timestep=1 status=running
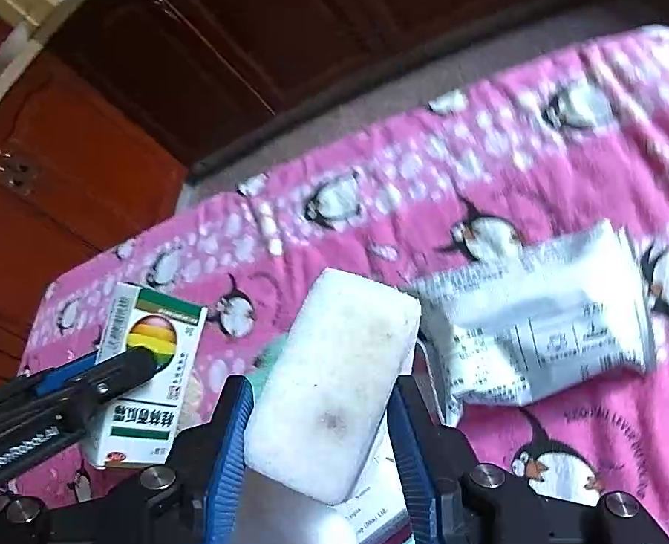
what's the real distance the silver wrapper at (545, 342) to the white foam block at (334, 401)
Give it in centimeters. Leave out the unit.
11.7
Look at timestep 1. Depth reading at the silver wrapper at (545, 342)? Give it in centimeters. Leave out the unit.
18.2
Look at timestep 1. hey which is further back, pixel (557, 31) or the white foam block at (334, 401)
pixel (557, 31)
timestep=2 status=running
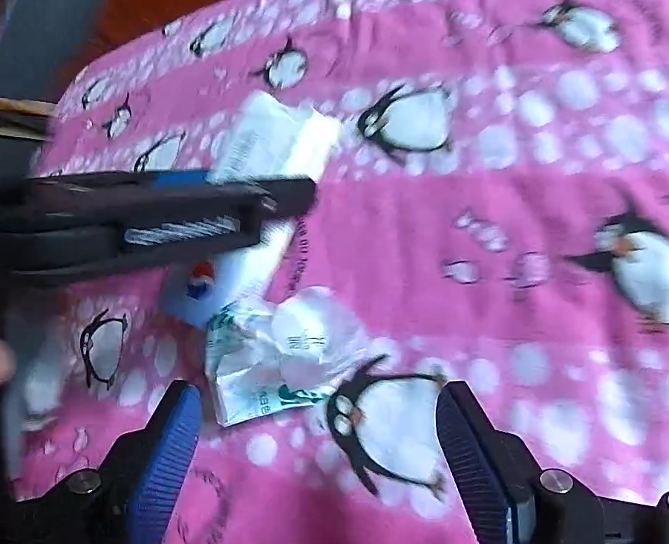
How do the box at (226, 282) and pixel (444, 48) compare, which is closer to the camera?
box at (226, 282)
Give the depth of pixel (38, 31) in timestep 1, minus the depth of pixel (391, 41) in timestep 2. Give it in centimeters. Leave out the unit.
74.5
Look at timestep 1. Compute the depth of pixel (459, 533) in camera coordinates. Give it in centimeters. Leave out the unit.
6.7
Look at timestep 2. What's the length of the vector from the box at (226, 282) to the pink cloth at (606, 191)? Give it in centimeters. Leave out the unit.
16.1
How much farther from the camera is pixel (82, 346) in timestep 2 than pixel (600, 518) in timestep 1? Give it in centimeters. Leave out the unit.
20.5
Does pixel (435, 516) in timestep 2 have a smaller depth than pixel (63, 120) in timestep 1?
yes
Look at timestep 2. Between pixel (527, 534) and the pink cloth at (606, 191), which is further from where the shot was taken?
pink cloth at (606, 191)
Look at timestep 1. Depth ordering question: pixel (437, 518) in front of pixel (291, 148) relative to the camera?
yes
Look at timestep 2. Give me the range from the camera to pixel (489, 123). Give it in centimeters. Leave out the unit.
19.6
